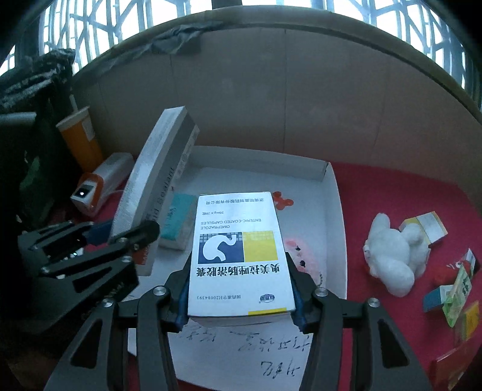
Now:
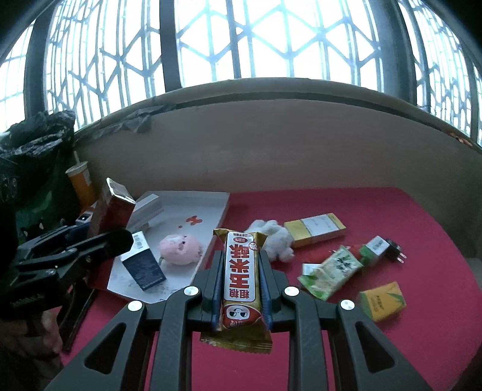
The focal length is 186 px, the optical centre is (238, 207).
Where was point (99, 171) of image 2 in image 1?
[106, 118]
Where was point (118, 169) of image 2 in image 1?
[137, 113]
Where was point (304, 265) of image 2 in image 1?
[441, 288]
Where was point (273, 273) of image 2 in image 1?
on the gripper
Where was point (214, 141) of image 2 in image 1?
[307, 83]
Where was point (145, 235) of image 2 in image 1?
hidden
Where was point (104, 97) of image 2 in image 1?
[117, 32]
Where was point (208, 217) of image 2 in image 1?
[299, 197]
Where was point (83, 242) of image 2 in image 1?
on the gripper
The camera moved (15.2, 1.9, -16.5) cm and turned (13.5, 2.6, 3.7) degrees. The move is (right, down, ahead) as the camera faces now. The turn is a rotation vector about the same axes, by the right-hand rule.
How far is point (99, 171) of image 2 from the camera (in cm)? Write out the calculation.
Match in image 1: (106, 118)
Lens distortion: too large to triangulate
Estimated depth ≈ 51.4 cm
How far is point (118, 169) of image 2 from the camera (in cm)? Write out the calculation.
Match in image 1: (137, 113)
Lens distortion: too large to triangulate
Estimated depth ≈ 50.9 cm
